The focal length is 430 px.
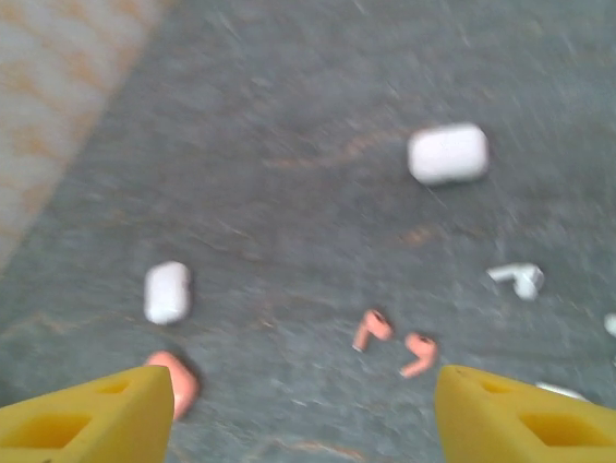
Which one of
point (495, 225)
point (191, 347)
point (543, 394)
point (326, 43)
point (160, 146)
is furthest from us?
point (160, 146)

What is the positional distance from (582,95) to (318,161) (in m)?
0.225

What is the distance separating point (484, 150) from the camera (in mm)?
332

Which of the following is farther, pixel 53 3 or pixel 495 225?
pixel 53 3

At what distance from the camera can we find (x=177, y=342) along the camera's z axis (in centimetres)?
40.9

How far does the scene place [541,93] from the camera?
34.5 cm

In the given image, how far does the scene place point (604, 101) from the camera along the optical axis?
0.320 meters

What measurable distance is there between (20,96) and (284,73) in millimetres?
432

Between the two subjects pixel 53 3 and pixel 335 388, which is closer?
pixel 335 388

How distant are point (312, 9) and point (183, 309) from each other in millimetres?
385

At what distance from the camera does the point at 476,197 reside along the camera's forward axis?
1.098 ft

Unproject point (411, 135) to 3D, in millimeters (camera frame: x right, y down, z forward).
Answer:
(93, -86, 383)

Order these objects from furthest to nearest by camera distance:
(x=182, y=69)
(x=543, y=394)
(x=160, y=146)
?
(x=182, y=69)
(x=160, y=146)
(x=543, y=394)

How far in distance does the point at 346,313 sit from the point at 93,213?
15.18 inches

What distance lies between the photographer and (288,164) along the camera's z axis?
1.426 feet

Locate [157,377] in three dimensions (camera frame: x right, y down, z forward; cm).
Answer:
(-3.0, 2.9, 8.5)

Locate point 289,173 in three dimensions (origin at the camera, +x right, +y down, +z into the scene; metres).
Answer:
(-0.019, -0.059, 0.429)

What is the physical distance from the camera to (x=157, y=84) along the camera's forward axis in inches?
23.94

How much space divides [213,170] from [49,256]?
0.270 m

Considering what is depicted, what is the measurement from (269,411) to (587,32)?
15.84 inches

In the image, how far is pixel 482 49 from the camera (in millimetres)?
386

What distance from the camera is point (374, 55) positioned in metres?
0.441

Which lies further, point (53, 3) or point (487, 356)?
point (53, 3)
